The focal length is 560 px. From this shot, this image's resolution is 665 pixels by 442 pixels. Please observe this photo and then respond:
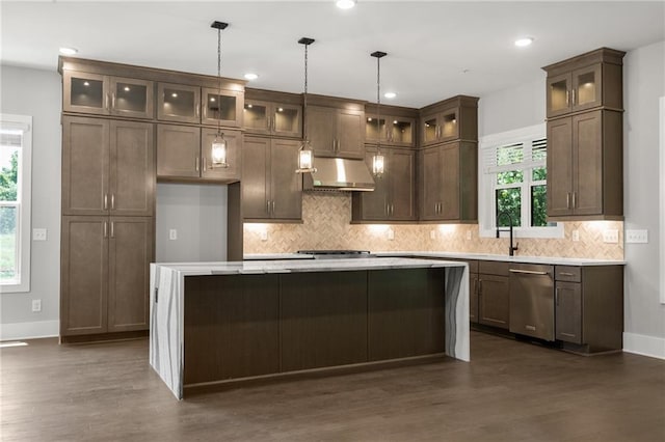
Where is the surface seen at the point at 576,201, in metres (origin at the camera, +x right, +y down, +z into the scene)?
(2.44, -0.19, 5.56)

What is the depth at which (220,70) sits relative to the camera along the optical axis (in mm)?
6062

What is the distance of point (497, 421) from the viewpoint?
3.32 meters

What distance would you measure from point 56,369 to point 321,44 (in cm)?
366

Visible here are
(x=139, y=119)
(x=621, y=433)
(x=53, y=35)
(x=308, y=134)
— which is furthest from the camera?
(x=308, y=134)

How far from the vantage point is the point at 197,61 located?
5.76 metres

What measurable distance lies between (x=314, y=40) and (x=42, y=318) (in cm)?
414

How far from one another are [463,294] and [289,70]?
3.04 meters

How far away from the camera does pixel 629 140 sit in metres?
5.41

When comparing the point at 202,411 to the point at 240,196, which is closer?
the point at 202,411

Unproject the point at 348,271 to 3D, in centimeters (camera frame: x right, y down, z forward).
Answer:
(13, 42, 458)

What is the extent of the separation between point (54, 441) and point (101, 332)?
116 inches

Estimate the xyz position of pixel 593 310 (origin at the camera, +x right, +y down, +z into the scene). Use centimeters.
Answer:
(244, 84, 520)

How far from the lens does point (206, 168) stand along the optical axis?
630 centimetres

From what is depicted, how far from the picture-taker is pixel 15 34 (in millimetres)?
4980

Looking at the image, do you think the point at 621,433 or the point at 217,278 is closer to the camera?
the point at 621,433

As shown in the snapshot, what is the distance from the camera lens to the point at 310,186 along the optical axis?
23.5 feet

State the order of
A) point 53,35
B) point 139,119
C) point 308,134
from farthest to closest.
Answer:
point 308,134, point 139,119, point 53,35

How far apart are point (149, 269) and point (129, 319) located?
0.56 metres

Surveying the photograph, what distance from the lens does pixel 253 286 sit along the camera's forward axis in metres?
4.23

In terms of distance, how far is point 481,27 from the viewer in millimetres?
4781

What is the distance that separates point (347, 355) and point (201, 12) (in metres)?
3.03
